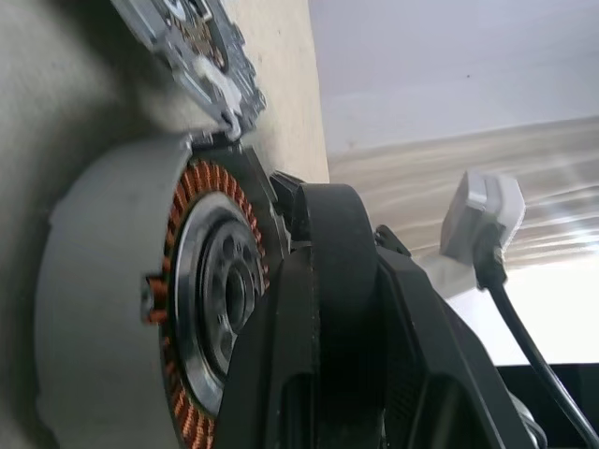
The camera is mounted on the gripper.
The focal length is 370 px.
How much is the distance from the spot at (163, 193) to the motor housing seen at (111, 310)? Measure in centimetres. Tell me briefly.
Approximately 2.2 cm.

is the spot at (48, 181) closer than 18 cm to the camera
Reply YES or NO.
YES.

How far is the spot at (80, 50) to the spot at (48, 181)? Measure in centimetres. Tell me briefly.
About 3.4 cm.

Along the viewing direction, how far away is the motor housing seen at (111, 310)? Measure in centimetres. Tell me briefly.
The motor housing seen at (111, 310) sits about 6.1 cm away.

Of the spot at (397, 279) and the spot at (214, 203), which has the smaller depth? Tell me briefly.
Going with the spot at (397, 279).

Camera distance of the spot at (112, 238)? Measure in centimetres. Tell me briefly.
Estimated at 6.4 cm.

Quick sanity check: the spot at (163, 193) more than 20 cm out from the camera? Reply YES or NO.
NO.

